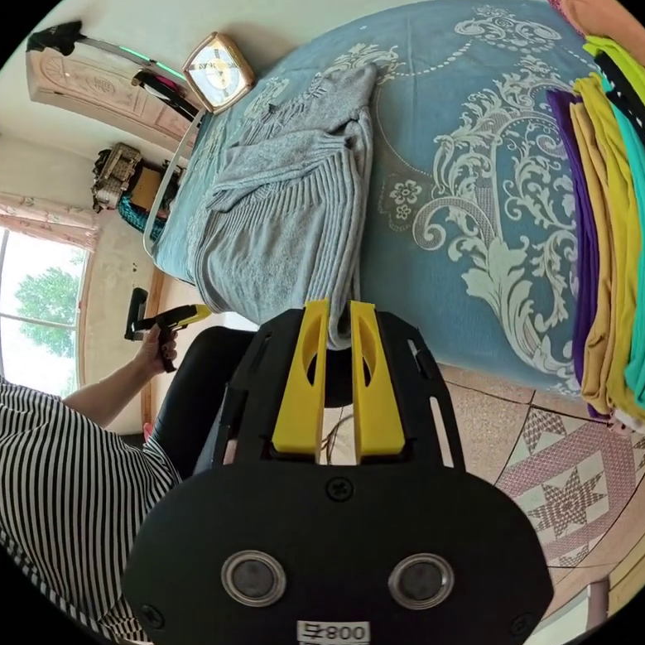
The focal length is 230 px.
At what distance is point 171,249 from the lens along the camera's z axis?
921 millimetres

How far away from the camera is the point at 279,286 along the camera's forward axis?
1.248 feet

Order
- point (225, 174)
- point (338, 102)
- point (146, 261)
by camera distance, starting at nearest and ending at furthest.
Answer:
point (338, 102) → point (225, 174) → point (146, 261)

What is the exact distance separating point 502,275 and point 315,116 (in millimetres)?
512

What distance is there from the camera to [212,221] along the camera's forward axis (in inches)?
23.47

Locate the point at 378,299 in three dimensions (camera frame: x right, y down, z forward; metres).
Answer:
(0.072, -0.030, 0.291)

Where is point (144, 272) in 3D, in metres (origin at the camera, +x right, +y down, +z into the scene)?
(-2.667, -0.695, 2.845)

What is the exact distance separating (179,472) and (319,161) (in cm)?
69.5

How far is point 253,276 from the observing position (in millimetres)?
417

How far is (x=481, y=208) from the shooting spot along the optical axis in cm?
21.5

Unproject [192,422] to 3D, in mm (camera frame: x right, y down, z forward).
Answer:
(-297, 227, 456)

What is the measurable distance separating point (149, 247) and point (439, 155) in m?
1.402

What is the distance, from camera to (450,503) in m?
0.040

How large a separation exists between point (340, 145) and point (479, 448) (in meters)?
1.004

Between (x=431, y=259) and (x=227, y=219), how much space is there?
530 millimetres

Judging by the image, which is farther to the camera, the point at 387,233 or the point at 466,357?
the point at 387,233

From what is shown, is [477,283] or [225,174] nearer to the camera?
[477,283]

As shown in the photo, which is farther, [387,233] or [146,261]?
[146,261]

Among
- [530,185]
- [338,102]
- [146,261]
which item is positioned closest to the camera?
[530,185]

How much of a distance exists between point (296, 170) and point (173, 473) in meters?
0.681

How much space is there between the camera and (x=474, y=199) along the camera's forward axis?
22.0cm

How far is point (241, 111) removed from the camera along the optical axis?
75.5 centimetres

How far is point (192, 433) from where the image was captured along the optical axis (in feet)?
1.476
